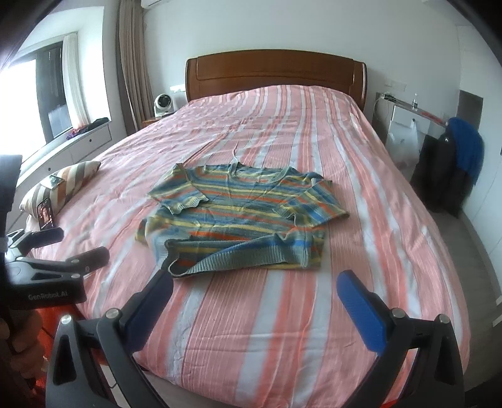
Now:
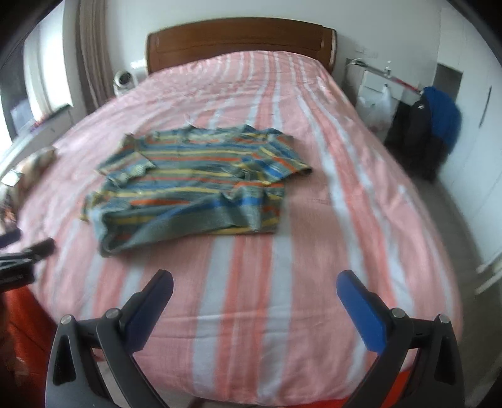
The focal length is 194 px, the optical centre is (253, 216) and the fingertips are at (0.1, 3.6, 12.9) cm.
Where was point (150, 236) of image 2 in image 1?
[213, 266]
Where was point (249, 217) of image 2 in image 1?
[299, 256]
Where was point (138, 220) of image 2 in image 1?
[199, 250]
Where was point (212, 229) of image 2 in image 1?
[267, 264]
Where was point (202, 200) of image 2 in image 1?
[260, 239]
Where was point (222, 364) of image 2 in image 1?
[267, 374]
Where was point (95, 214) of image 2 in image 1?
[157, 240]
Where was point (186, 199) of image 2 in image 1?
[243, 235]
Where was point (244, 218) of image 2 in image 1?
[295, 257]
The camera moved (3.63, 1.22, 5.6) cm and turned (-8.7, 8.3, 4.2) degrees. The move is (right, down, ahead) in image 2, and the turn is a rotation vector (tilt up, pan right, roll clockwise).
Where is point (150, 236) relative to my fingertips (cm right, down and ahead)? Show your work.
Same point in image 1: (213, 266)
Lens distortion: too large to triangulate
Estimated depth ≈ 22.2 cm
Right of the camera ≈ -13.3 cm
Down from the camera ≈ 2.6 cm
Offset = (right, down, depth) - fingertips = (-13.3, 2.6, 22.2) - (0.1, 3.6, 12.9) = (-13.4, -1.0, 9.3) cm
Between the fingers? no
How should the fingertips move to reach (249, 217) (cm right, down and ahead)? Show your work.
Same point in image 1: (299, 256)
Lens distortion: too large to triangulate
Estimated depth ≈ 25.1 cm
Right of the camera = (x - centre x) · depth / focal length = (249 - 253) · 25.1 / 194 = -0.5 cm
Down from the camera = (y - centre y) · depth / focal length = (217 - 216) · 25.1 / 194 = 0.1 cm
Offset = (right, down, depth) - fingertips = (-0.5, 0.1, 25.1) - (0.1, 3.6, 12.9) = (-0.6, -3.5, 12.2) cm
Between the fingers? no
